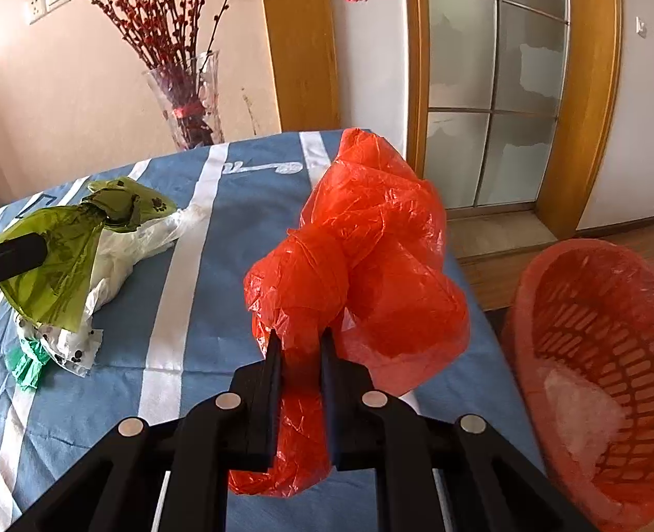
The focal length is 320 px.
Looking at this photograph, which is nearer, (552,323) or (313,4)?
(552,323)

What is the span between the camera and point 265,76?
0.698 m

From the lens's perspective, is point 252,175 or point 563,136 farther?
point 563,136

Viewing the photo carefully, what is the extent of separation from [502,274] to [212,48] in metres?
1.324

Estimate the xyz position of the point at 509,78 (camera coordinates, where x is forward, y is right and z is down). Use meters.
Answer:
(1.017, 0.791, -0.776)

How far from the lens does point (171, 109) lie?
434 mm

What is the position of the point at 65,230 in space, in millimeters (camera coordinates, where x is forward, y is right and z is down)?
(131, -142, -19)

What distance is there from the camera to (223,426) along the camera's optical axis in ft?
0.224

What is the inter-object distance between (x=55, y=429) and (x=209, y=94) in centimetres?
50.6

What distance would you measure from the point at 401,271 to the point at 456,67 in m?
1.247

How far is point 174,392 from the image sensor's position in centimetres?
16.4

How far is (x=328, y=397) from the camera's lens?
83 millimetres

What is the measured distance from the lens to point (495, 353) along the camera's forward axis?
0.176 meters

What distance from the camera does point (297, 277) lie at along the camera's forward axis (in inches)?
4.49

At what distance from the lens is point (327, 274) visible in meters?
0.116

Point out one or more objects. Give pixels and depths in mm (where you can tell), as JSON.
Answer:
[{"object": "crumpled big orange bag", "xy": [370, 259], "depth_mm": 126}, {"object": "glass vase", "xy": [191, 103]}, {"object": "red basket", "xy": [624, 373]}]

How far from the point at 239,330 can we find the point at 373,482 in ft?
0.404

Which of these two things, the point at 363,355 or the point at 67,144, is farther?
the point at 67,144
